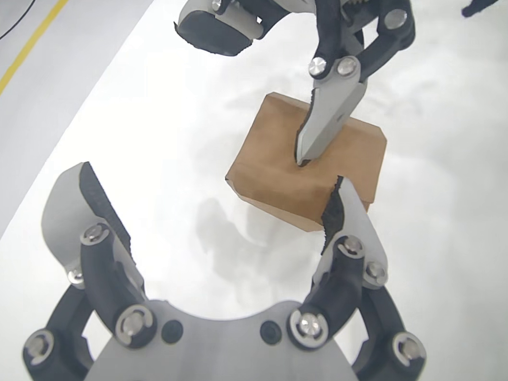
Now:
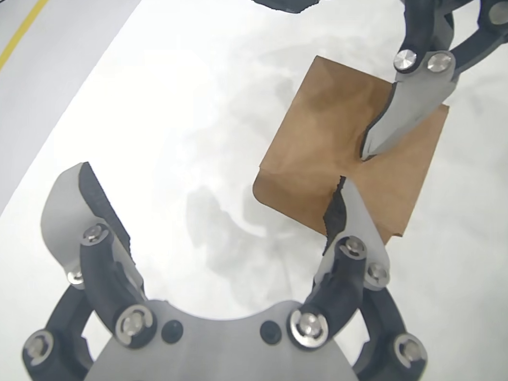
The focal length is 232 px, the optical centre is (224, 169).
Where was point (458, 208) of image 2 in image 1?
[393, 206]
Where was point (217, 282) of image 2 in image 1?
[192, 291]
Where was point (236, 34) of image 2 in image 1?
[198, 75]
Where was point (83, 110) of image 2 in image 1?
[70, 147]
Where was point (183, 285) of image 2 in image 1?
[163, 296]
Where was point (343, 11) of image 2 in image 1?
[284, 51]
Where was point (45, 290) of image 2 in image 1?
[38, 314]
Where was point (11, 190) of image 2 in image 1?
[2, 228]
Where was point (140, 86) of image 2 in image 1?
[119, 123]
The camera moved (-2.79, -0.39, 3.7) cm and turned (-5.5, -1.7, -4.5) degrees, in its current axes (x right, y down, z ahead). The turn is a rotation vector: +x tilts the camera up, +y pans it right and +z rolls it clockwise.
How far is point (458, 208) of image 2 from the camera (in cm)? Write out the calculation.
Match in image 1: (393, 206)
Lens distortion: too large to triangulate
Depth ≈ 18.3 cm
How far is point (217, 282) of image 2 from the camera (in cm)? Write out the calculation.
Match in image 1: (192, 291)
Lens distortion: small
Without the rotation = (192, 291) rotated by (5.5, 1.7, 4.5) degrees = (192, 261)
Shift in x = 192 − 217 = -25 px
Pixels from centre = 192 − 224 = -32 px
Depth = (focal length × move right − pixels from centre × move ahead) ÷ shift = (232 × (-2.79) − (-32) × 3.7) ÷ (-25) = (-647.28 − (-118.4)) ÷ (-25) = -528.88 ÷ (-25) = 21.2 cm
